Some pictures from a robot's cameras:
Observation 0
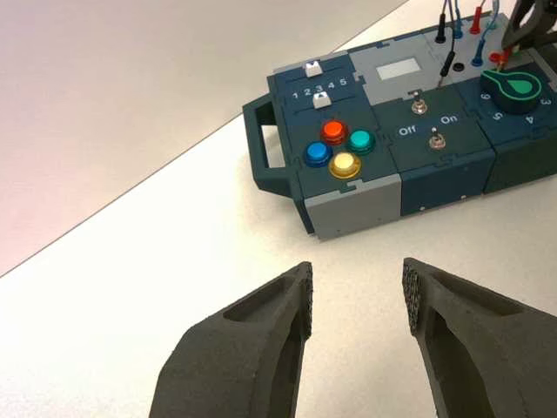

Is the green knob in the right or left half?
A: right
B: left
A

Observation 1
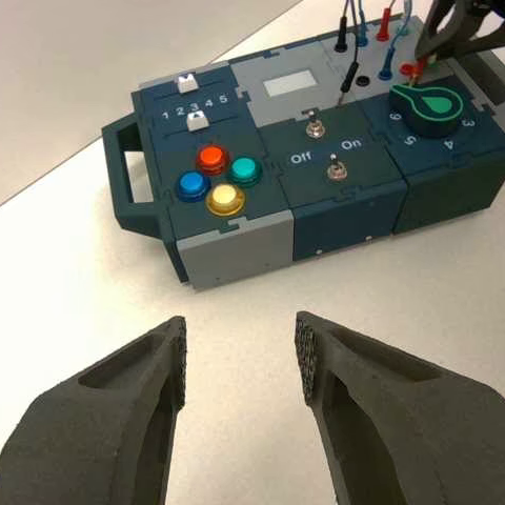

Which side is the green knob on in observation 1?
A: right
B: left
A

